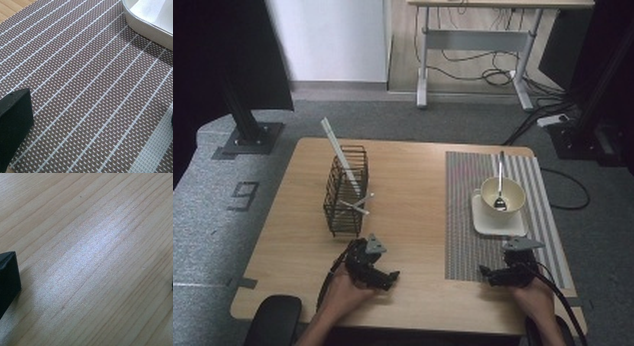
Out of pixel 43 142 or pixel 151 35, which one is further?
pixel 151 35

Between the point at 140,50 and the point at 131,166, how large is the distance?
83 millimetres

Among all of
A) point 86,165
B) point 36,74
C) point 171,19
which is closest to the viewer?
point 86,165

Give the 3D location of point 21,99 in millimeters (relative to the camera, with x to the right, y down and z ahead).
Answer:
(-30, 6, 73)

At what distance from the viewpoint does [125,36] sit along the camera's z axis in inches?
5.14

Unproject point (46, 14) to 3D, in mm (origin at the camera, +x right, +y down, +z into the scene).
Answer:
(-37, -68, 146)

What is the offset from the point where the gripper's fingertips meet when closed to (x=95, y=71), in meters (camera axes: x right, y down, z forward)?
(-0.004, -0.017, 0.003)

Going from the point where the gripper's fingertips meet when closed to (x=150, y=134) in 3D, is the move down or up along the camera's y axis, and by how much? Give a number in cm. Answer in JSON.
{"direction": "down", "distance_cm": 2.2}

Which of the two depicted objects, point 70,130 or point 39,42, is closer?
point 70,130

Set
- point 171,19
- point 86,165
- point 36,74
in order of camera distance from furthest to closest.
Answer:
point 171,19
point 36,74
point 86,165

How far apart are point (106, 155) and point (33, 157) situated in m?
0.04

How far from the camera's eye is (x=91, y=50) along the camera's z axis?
0.12m

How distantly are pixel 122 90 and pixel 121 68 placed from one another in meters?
0.02

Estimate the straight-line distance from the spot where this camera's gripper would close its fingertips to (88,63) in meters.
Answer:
0.03

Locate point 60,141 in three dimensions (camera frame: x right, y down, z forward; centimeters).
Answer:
(-1.5, 3.2, 9.2)

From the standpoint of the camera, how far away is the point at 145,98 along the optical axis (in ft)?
0.34

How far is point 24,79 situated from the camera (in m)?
0.11

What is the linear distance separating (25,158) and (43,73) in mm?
56

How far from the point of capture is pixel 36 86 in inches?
4.35

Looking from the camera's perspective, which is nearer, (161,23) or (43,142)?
(43,142)

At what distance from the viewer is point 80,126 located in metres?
0.10

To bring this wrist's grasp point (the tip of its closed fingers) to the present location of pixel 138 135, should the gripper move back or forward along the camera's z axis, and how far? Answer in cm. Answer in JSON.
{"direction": "back", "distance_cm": 1.9}

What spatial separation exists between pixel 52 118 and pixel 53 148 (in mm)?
18

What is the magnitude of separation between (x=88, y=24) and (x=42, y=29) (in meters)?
0.04

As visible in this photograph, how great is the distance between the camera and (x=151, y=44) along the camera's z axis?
126mm

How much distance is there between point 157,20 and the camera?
0.444 ft

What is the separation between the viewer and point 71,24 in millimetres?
139
